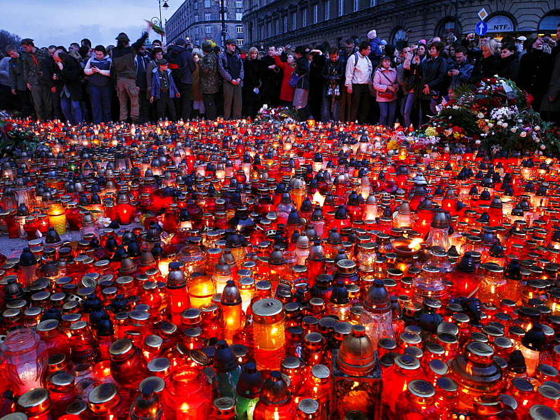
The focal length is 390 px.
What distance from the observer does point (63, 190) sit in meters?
4.34

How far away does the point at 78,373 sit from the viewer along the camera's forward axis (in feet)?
5.55

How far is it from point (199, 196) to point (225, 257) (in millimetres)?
1556

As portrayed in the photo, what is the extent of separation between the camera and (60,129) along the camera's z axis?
905 centimetres

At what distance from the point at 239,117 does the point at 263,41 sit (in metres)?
37.3

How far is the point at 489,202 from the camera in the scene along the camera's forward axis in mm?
3645

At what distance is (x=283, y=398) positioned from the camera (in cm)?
136

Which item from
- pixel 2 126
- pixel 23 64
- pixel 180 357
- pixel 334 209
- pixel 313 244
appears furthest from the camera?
pixel 23 64

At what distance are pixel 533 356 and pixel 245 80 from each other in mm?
11694

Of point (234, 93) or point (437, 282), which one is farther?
point (234, 93)

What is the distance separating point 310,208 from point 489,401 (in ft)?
6.97

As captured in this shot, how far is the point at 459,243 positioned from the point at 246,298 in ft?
5.91

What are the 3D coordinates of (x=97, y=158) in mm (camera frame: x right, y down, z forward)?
(-2688, -765, 5820)

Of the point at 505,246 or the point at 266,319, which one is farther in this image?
the point at 505,246

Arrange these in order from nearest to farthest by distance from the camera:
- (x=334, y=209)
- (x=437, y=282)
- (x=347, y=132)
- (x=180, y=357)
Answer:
1. (x=180, y=357)
2. (x=437, y=282)
3. (x=334, y=209)
4. (x=347, y=132)

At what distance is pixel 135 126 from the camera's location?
936cm

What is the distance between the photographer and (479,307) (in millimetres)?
2027

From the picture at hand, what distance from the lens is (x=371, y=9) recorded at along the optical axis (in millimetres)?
28665

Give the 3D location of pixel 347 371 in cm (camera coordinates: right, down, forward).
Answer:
(26, 62, 151)

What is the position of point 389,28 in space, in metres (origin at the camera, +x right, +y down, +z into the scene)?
(7.73, -12.74, 27.60)

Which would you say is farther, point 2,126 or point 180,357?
point 2,126

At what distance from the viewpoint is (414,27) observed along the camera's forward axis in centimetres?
2547

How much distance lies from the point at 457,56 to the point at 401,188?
6.11m
